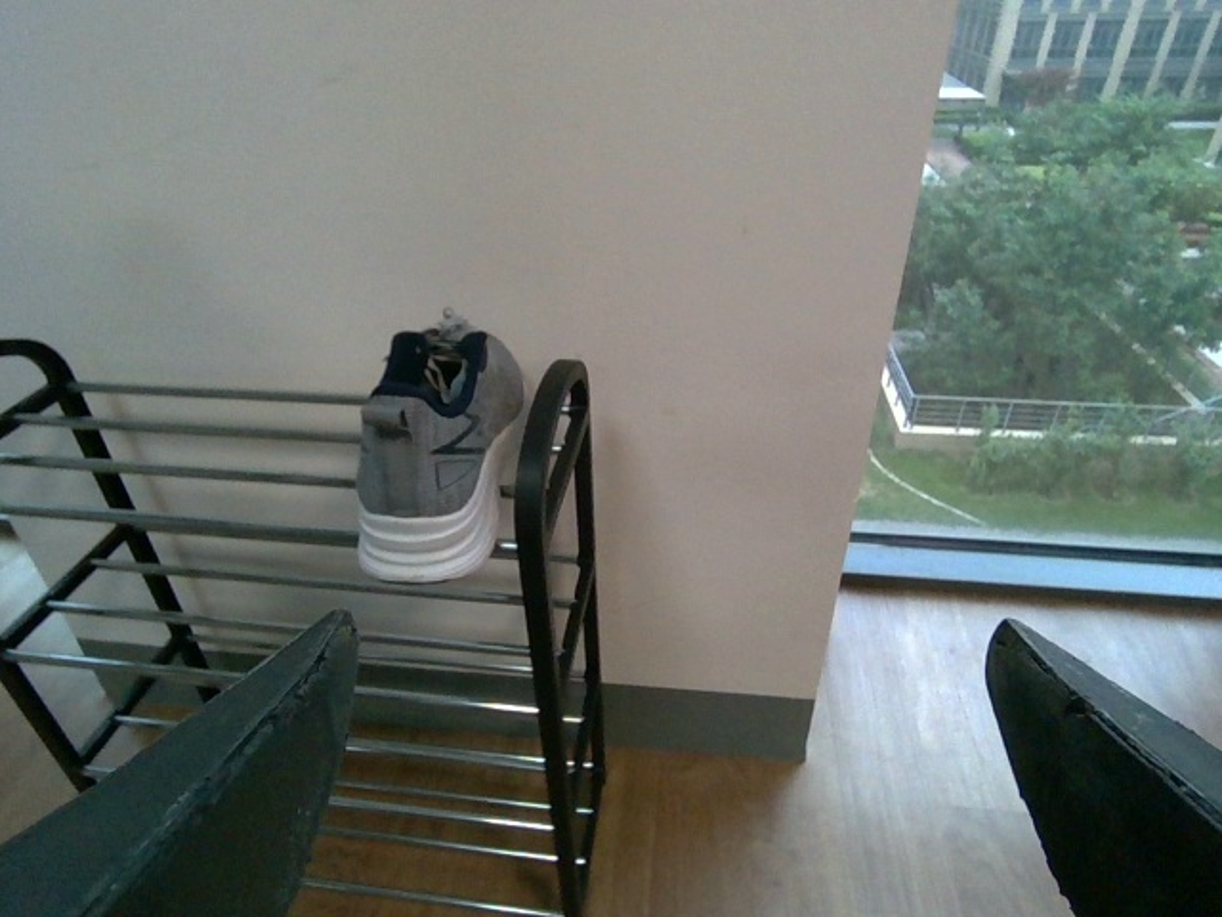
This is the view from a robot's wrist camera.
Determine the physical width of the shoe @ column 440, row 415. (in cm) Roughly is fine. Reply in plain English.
Just about 10 centimeters.
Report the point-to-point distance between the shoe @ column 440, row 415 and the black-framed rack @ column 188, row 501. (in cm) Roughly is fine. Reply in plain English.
About 41 centimeters apart.
